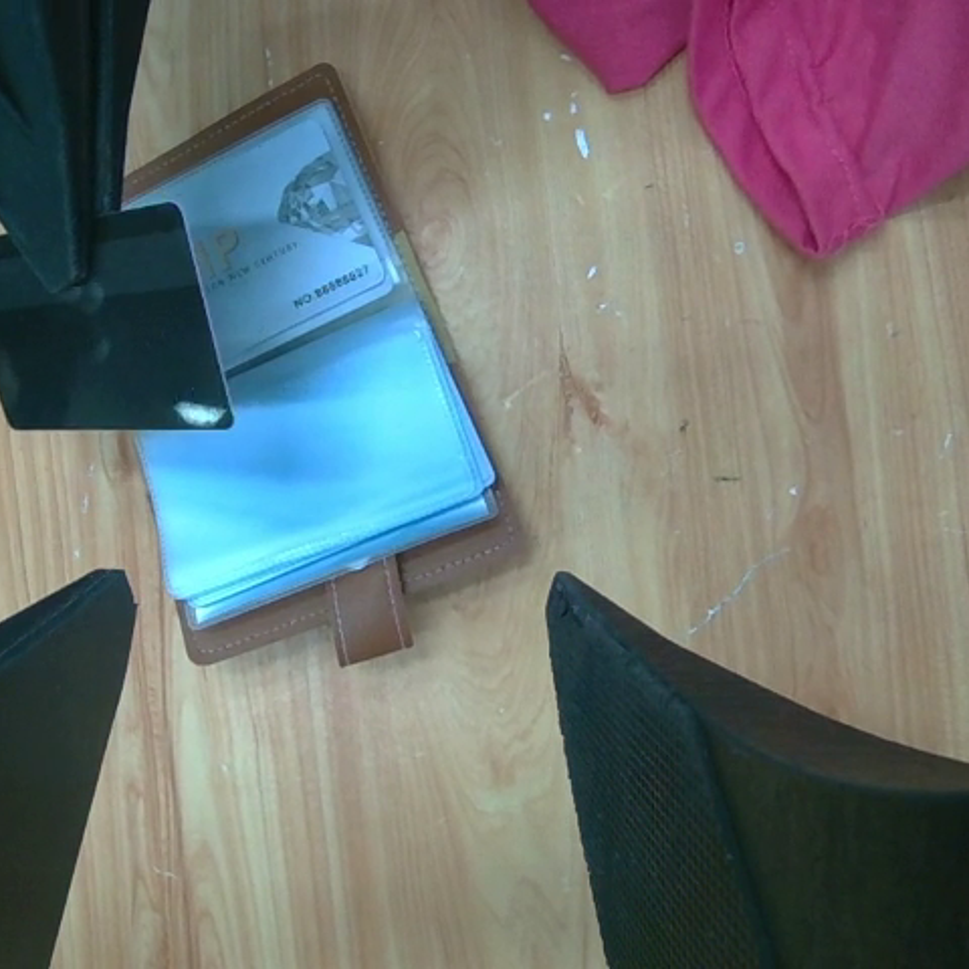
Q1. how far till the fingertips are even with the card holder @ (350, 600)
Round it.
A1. 5 centimeters ahead.

